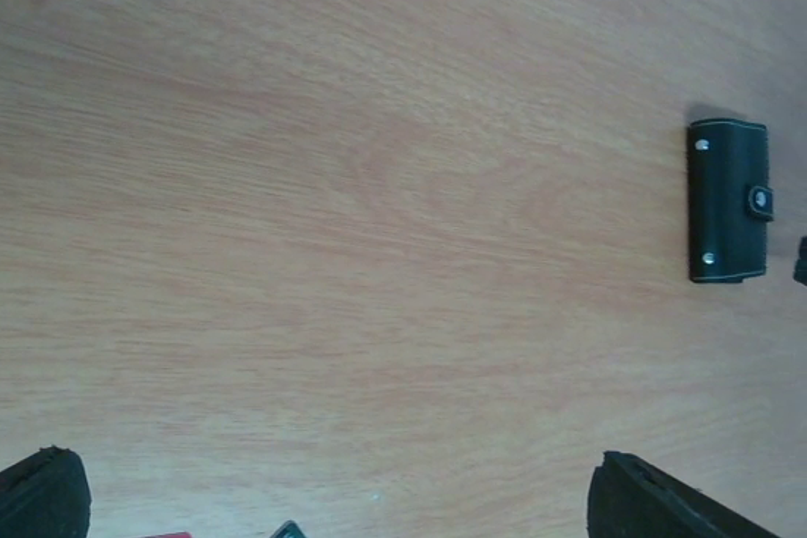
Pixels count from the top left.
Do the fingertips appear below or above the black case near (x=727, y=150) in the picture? below
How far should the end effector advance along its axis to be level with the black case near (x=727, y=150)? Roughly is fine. ~30cm
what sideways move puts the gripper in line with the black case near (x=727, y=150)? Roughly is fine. 25cm right
